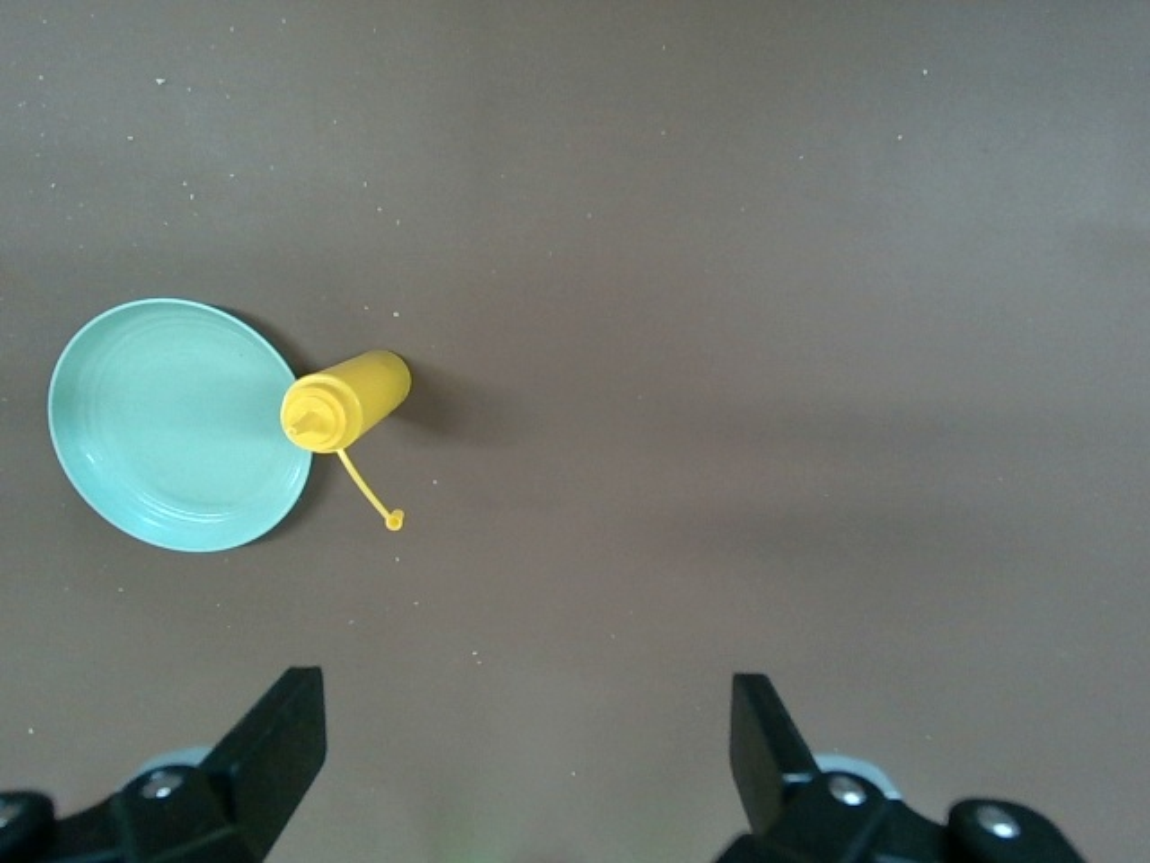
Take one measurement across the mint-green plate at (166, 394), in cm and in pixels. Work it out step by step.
Actual size ≈ 19.7 cm
Opposite edges: (150, 300), (202, 550)
Apparent size = √((202 - 150)² + (550 - 300)²) = 255 px
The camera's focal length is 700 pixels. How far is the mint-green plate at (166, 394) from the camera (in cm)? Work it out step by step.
Depth = focal length × actual size / apparent size = 700 × 19.7 / 255 = 54.1 cm
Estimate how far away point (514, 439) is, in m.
0.56
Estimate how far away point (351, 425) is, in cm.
40.5
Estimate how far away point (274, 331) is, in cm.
53.3
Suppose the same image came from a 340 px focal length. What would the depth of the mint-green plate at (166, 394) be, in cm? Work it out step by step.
Depth = focal length × actual size / apparent size = 340 × 19.7 / 255 = 26.3 cm
